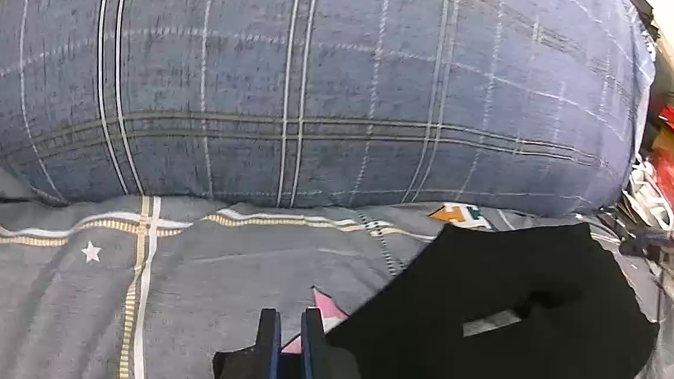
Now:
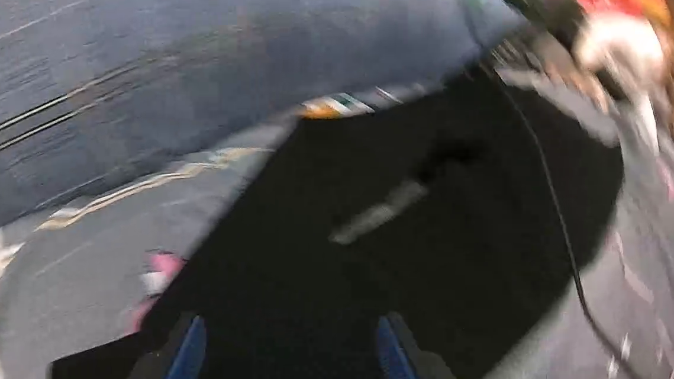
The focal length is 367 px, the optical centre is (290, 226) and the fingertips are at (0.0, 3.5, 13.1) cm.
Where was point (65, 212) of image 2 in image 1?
[231, 213]
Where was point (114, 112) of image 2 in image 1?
[308, 152]
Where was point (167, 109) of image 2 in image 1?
[348, 166]
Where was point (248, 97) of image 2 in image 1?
[407, 180]
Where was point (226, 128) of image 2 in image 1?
[380, 197]
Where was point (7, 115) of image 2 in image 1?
[218, 109]
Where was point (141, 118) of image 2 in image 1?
[327, 166]
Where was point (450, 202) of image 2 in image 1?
[530, 335]
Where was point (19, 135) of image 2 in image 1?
[220, 131]
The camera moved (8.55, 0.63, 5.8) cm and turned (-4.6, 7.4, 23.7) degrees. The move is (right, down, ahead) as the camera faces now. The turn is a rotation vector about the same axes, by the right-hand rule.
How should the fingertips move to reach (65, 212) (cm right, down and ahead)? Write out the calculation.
In image 1: (231, 213)
Lens distortion: too large to triangulate
Depth by eye ≈ 26.7 cm
Right of the camera ≈ -19.0 cm
Down from the camera ≈ -1.2 cm
Offset = (right, down, depth) − fingertips = (-19.0, -1.2, 26.7) − (0.0, 3.5, 13.1) = (-19.0, -4.7, 13.6) cm
Between the fingers? no
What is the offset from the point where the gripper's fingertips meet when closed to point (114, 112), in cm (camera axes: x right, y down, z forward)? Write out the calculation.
In image 1: (308, 152)
Lens distortion: too large to triangulate
Depth by eye ≈ 26.8 cm
Right of the camera ≈ -14.6 cm
Down from the camera ≈ -9.4 cm
Offset = (right, down, depth) − fingertips = (-14.6, -9.4, 26.8) − (0.0, 3.5, 13.1) = (-14.6, -12.9, 13.7) cm
Between the fingers? no
